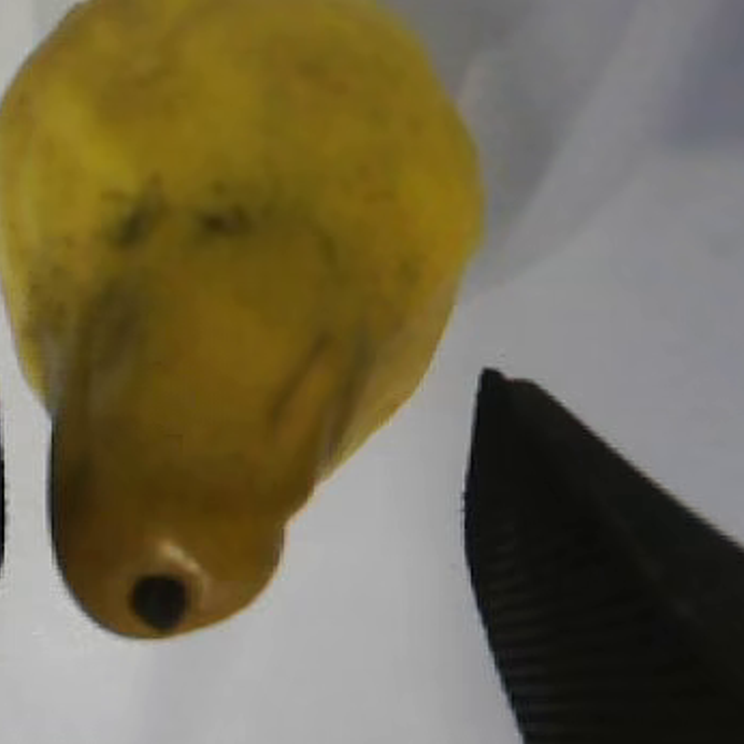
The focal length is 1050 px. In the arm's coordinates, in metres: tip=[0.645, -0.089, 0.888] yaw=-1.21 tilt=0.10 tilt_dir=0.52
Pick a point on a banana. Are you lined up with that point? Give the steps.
Banana: pixel (231, 158)
Going straight down, the gripper lands at: (233, 453)
Error right in the image: about -0.001 m
Error up in the image: about 0.032 m
Image right, in the arm's axes = (cos(yaw), sin(yaw)) = (cos(-1.21), sin(-1.21)) = (0.353, -0.936)
Image up, in the arm's axes = (-sin(yaw), cos(yaw)) = (0.936, 0.353)
Move = error right * image right + error up * image up = -0.001 * (0.353, -0.936) + 0.032 * (0.936, 0.353) = (0.030, 0.012) m
Goal = tip + move = (0.645, -0.089) + (0.030, 0.012) = (0.675, -0.077) m
Length of the move = sqrt(0.030^2 + 0.012^2) = 0.032 m
Lined up (within 0.02 m)? 0.032 >= 0.02, so no
